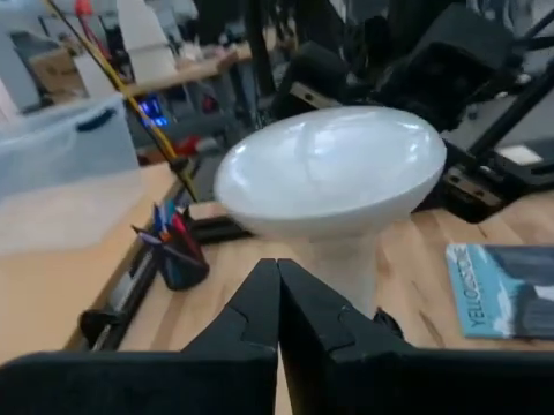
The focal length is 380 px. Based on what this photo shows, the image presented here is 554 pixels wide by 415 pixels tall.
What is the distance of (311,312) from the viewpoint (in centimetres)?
7.2

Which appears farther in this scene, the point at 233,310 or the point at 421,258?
the point at 421,258

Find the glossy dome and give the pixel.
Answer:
(331, 167)

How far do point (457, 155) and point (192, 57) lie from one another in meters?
2.622

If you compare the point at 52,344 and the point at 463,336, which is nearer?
the point at 463,336

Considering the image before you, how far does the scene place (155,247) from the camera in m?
0.571

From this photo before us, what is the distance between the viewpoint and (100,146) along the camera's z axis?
79.4cm

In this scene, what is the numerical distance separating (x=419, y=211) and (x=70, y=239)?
2.354 ft

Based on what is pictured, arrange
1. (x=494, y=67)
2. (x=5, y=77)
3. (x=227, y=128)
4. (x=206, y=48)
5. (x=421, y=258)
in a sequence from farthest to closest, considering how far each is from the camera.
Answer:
(x=5, y=77) > (x=206, y=48) > (x=227, y=128) > (x=421, y=258) > (x=494, y=67)

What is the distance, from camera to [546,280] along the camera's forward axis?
46.9 cm

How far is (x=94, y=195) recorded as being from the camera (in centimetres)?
80.1

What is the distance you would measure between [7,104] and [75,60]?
2.771m

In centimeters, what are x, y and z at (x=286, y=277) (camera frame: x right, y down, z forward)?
(0.2, 1.7, 8.9)

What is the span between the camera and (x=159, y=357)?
0.112 feet

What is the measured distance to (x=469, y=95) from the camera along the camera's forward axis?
0.826 feet

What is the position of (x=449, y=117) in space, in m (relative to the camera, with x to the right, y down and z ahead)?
(0.120, -0.064, 0.272)

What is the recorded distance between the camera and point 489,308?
0.450 m

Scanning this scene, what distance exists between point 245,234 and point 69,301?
1.104 ft
